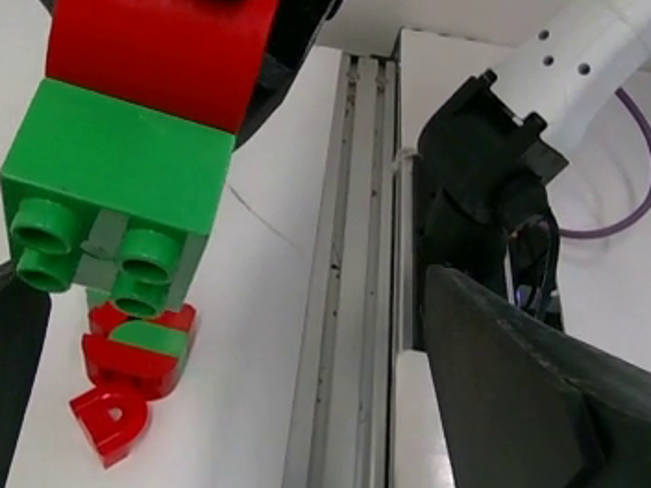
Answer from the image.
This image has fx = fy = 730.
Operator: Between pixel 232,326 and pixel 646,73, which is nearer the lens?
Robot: Pixel 232,326 is the nearer one.
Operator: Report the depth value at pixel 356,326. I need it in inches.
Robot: I'd estimate 21.0 inches.
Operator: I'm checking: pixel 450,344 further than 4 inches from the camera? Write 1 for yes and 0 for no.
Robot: 1
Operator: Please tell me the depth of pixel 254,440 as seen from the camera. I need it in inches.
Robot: Approximately 18.1 inches.
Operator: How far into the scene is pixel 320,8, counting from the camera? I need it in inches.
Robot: I'd estimate 7.3 inches.
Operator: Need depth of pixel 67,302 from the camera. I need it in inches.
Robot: Estimated at 19.5 inches.
